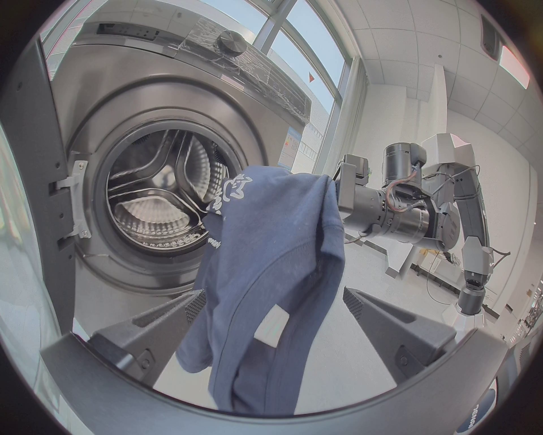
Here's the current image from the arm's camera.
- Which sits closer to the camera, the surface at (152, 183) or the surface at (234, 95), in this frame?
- the surface at (234, 95)
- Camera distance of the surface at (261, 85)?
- 9.7 inches
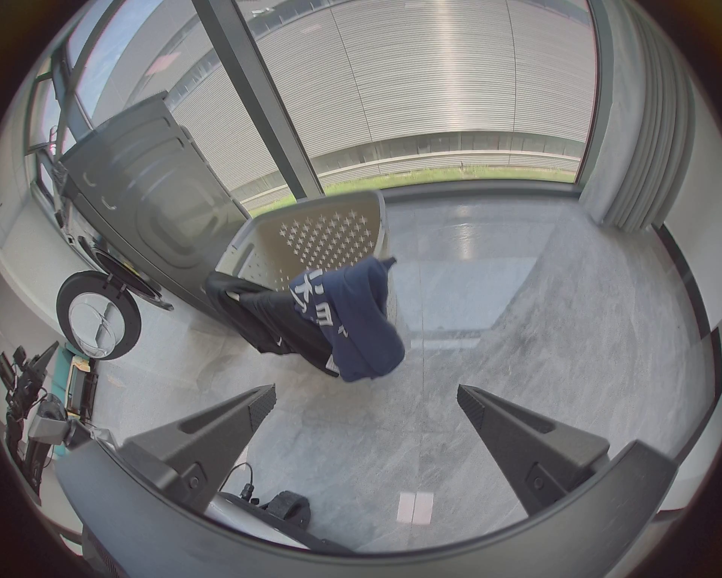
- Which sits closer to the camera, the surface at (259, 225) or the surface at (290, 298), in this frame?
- the surface at (290, 298)
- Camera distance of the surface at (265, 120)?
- 22.3 inches
